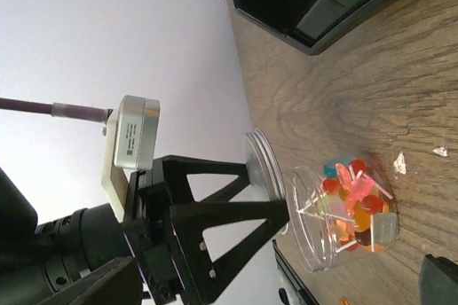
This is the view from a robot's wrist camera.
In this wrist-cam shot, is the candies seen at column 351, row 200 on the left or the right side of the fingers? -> right
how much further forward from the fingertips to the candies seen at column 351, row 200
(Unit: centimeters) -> 14.6
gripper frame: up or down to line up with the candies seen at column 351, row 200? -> down
